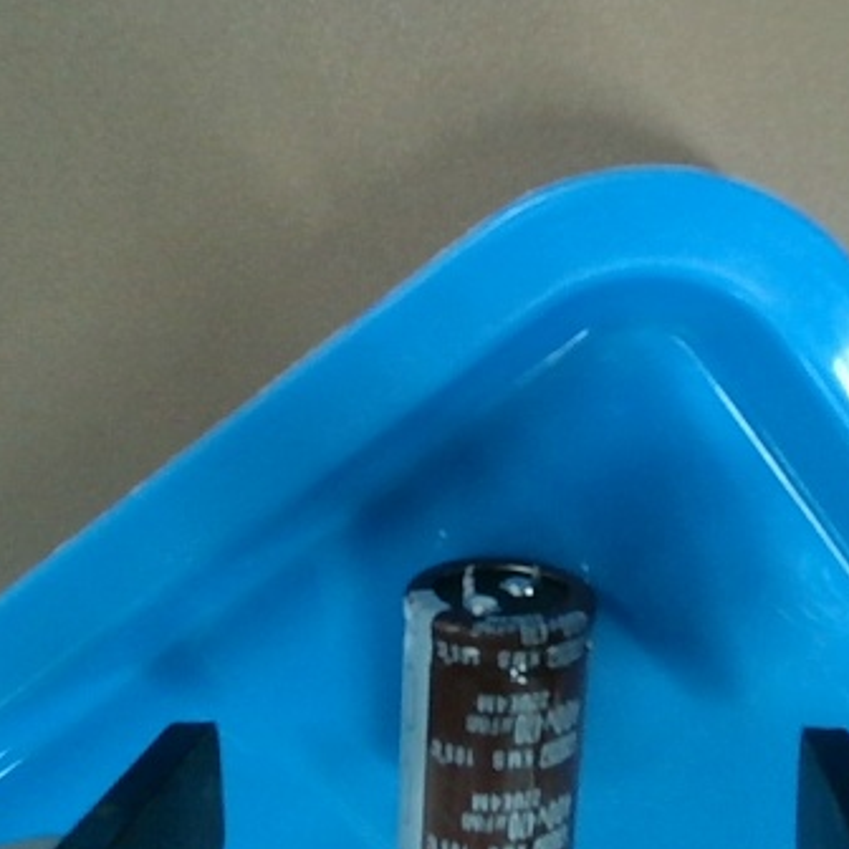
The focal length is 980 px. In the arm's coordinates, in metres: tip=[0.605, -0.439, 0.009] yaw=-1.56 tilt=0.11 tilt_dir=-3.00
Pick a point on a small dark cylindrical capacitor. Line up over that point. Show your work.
Small dark cylindrical capacitor: pixel (499, 632)
Where the gripper would land: (510, 780)
Offset right in the image ≈ 0.000 m
Offset up in the image ≈ 0.034 m
Image right, in the arm's axes = (cos(yaw), sin(yaw)) = (cos(-1.56), sin(-1.56)) = (0.011, -1.000)
Image up, in the arm's axes = (-sin(yaw), cos(yaw)) = (1.000, 0.011)
Move = offset right × image right + offset up × image up = 0.000 × (0.011, -1.000) + 0.034 × (1.000, 0.011) = (0.034, 0.000) m
Goal = tip + move = (0.605, -0.439) + (0.034, 0.000) = (0.639, -0.439) m
Distance to move = √(0.034² + 0.000²) = 0.034 m
Lined up to begin with (within 0.02 m)? 0.034 ≥ 0.02, so no
